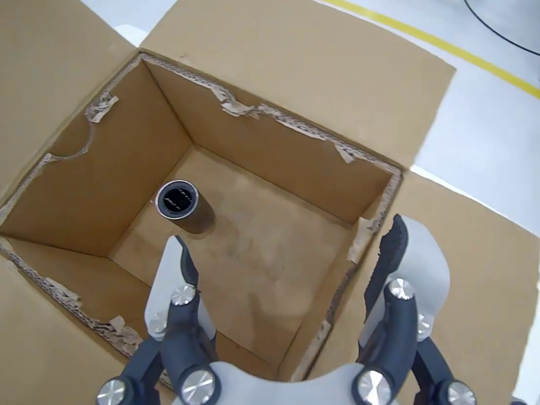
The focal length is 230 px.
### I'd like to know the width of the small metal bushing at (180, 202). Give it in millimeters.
I'd say 45 millimeters.

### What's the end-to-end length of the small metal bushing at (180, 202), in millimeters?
77 millimeters or so.

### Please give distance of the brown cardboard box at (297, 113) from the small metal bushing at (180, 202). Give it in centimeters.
19 centimeters

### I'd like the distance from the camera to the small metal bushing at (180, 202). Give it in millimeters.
That's 296 millimeters.

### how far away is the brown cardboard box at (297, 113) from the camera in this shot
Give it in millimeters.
The depth is 204 millimeters.

